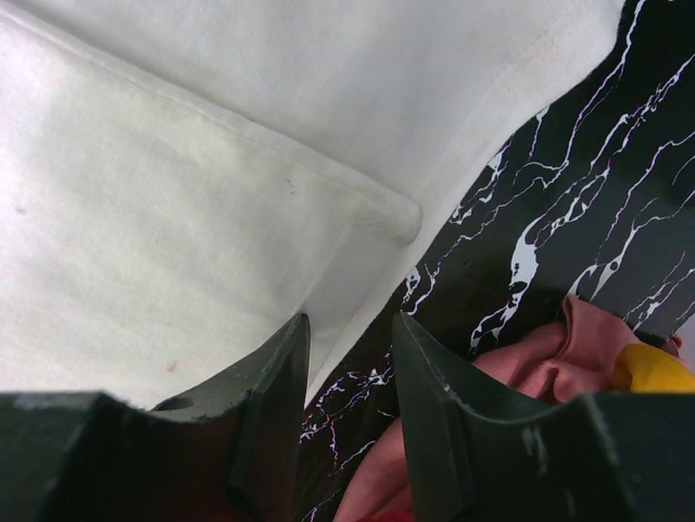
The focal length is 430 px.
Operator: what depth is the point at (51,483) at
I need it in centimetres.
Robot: 3.0 centimeters.
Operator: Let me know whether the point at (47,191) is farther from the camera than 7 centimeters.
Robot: Yes.
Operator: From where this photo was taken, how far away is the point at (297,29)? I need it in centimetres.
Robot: 10.4 centimeters.
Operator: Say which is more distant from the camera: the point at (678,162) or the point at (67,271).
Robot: The point at (678,162).
